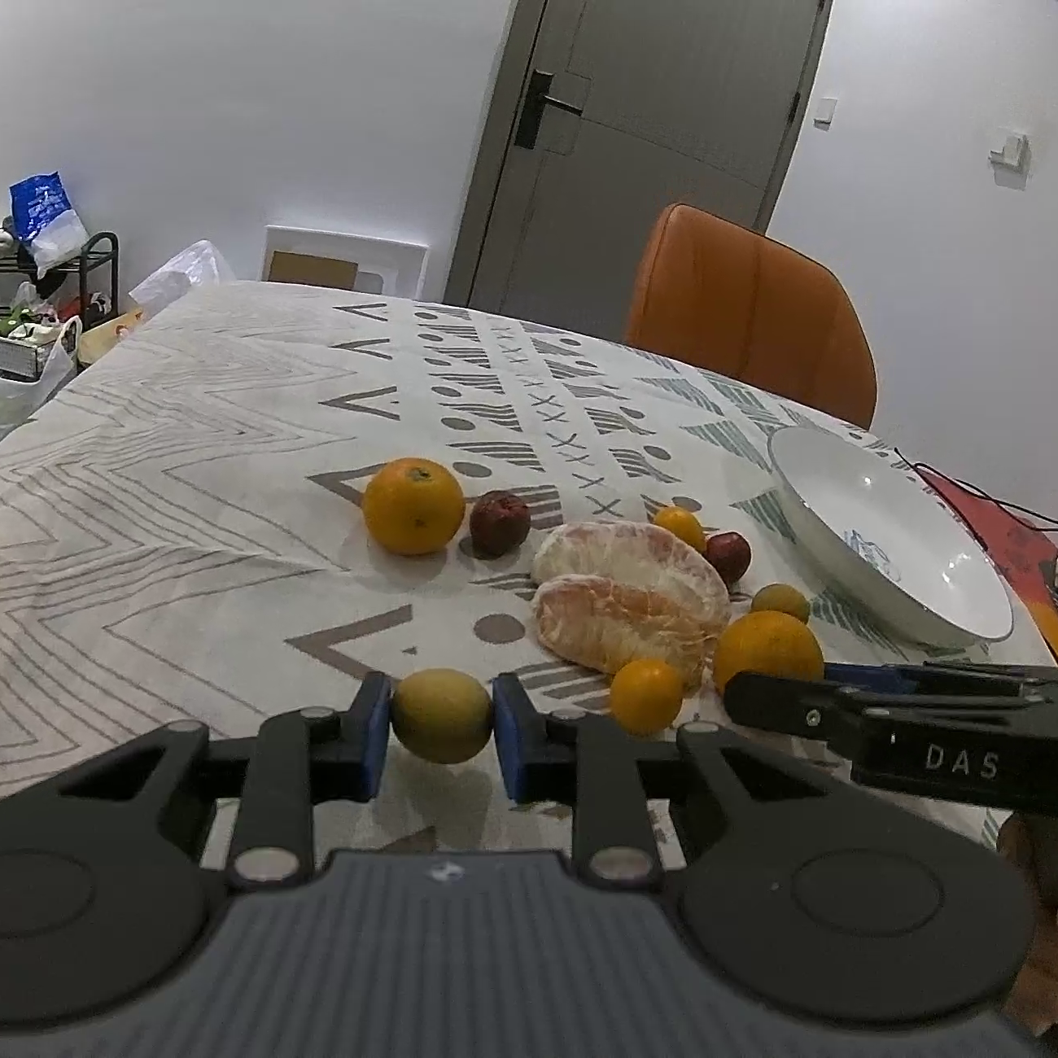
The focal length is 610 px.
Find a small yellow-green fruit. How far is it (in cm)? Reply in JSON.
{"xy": [440, 706], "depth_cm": 13.0}
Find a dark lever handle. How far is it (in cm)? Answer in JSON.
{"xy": [539, 82], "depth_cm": 125.1}
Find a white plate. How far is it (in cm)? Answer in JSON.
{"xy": [860, 519], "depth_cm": 35.5}
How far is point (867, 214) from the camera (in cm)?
104.5
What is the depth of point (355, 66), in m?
1.21
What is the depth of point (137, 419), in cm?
26.7
